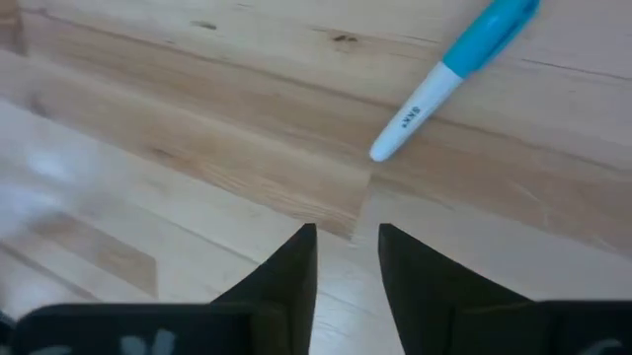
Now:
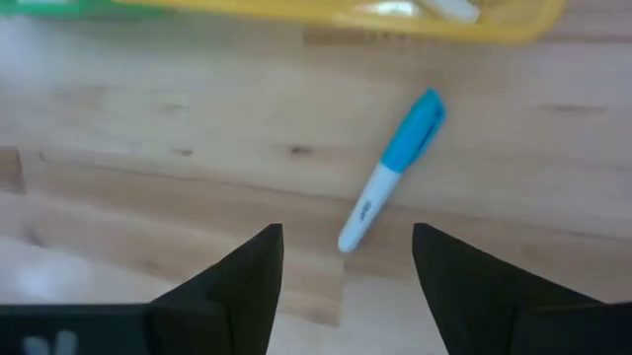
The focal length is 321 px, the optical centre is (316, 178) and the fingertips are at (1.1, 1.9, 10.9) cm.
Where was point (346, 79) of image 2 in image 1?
out of view
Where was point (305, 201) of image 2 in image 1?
[340, 100]
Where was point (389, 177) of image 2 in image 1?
[449, 80]
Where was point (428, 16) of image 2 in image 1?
out of view
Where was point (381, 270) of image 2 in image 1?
[411, 187]
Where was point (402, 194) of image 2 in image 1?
[452, 106]
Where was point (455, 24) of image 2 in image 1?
out of view
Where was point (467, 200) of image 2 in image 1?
[527, 123]
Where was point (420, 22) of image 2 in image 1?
out of view
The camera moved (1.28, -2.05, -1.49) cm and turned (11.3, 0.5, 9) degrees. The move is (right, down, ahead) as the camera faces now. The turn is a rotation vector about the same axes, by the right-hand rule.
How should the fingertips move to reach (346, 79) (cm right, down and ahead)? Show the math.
In image 1: out of view, so can't triangulate
Depth by eye ≈ 15.5 cm
Right of the camera = (x − centre x) × depth / focal length = (346 − 316) × 15.5 / 321 = 1.4 cm
Down from the camera = (y − centre y) × depth / focal length = (79 − 178) × 15.5 / 321 = -4.8 cm
From the fingertips = (right, down, depth) − fingertips = (1.4, -4.8, 15.5) − (1.1, 1.9, 10.9) = (0.3, -6.7, 4.6) cm
Between the fingers? no
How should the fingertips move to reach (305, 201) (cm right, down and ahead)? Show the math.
In image 1: (340, 100)
Lens distortion: small
Corrected for the turn = (340, 100) rotated by (-11.3, -0.5, -9) degrees = (329, 162)
Disparity in y = 162 − 201 = -39 px
Pixels from centre = 162 − 178 = -16 px
Depth = (focal length × move down − pixels from centre × move ahead) / disparity = (321 × (-2.05) − (-16) × (-1.49)) / (-39) = (-658.05 − 23.84) / (-39) = -681.89 / (-39) = 17.5 cm
Right of the camera = (x − centre x) × depth / focal length = (305 − 316) × 17.5 / 321 = -0.6 cm
Down from the camera = (y − centre y) × depth / focal length = (201 − 178) × 17.5 / 321 = 1.3 cm
From the fingertips = (right, down, depth) − fingertips = (-0.6, 1.3, 17.5) − (1.1, 1.9, 10.9) = (-1.7, -0.6, 6.6) cm
Between the fingers? no
